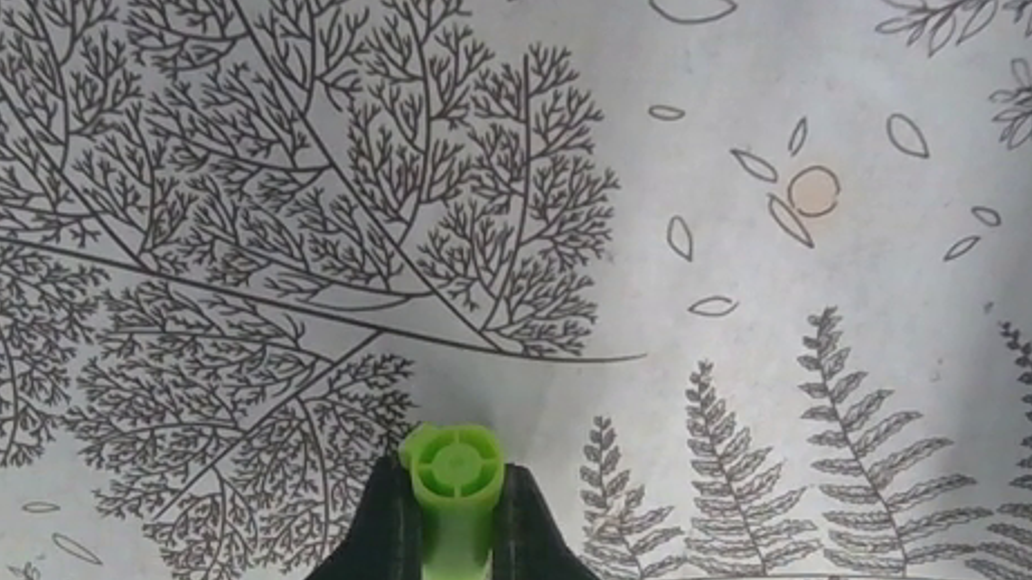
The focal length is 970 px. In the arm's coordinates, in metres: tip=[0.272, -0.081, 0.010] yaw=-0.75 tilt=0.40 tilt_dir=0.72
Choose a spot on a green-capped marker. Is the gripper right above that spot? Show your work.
Green-capped marker: pixel (453, 455)
Spot straight below the gripper: (467, 480)
Error right in the picture: about -0.002 m
Error up in the picture: about 0.011 m
Picture right, in the arm's axes = (cos(yaw), sin(yaw)) = (cos(-0.75), sin(-0.75)) = (0.732, -0.682)
Picture up, in the arm's axes = (-sin(yaw), cos(yaw)) = (0.682, 0.732)
Move = error right * picture right + error up * picture up = -0.002 * (0.732, -0.682) + 0.011 * (0.682, 0.732) = (0.006, 0.009) m
Goal = tip + move = (0.272, -0.081) + (0.006, 0.009) = (0.278, -0.072) m
Length of the move = sqrt(0.006^2 + 0.009^2) = 0.011 m
Lined up (within 0.02 m)? 0.011 < 0.02, so yes
